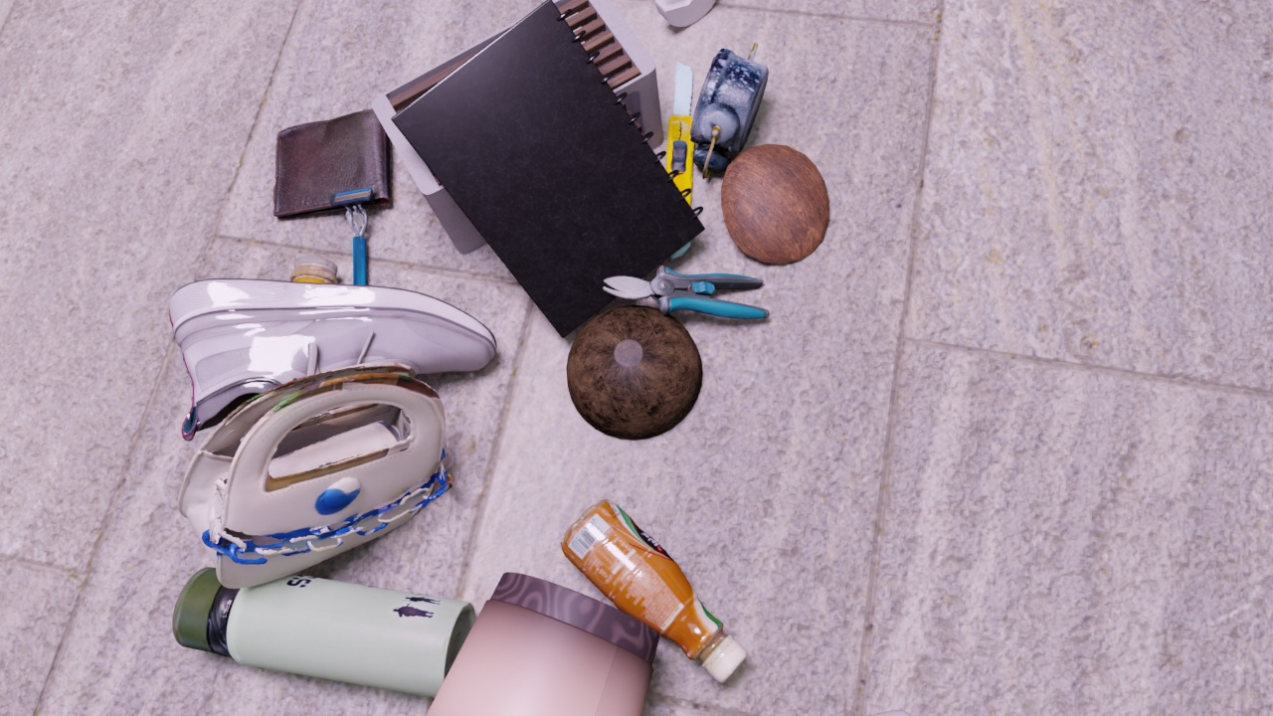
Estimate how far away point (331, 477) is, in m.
0.647
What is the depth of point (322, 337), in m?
0.710
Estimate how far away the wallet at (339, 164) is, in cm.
89.9
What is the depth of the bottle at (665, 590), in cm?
72.1
